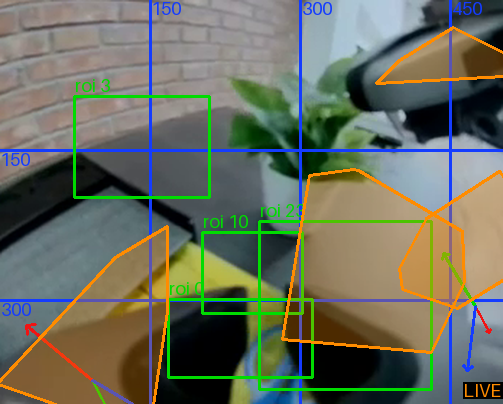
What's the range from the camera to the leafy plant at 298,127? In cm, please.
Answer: 19.3
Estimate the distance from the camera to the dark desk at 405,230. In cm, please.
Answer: 30.3
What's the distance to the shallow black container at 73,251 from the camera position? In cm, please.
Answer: 18.0
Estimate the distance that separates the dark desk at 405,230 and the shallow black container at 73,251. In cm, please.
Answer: 43.5
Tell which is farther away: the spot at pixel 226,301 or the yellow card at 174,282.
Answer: yellow card at 174,282
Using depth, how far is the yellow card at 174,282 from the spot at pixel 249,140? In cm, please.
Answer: 16.5
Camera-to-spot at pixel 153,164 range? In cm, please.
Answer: 44.0
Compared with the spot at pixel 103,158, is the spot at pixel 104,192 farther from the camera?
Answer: no
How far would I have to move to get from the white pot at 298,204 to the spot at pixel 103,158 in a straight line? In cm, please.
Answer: 46.8
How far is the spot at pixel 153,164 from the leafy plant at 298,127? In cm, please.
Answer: 35.3
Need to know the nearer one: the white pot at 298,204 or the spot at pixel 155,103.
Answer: white pot at 298,204
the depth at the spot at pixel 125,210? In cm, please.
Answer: 22.9
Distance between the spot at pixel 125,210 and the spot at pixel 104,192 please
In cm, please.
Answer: 5.4
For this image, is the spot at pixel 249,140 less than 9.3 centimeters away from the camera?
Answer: no
